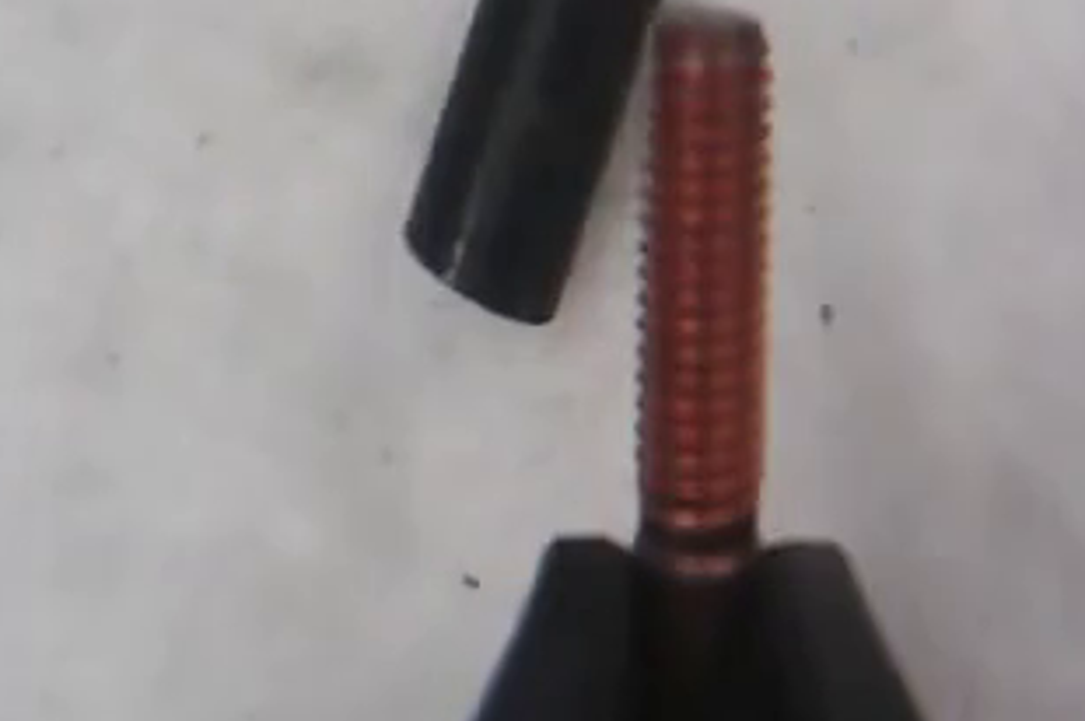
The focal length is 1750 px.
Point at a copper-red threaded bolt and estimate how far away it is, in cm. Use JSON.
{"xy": [708, 89], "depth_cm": 11.0}
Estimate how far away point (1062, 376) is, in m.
0.18
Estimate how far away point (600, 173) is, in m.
0.16
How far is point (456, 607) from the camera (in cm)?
18.4
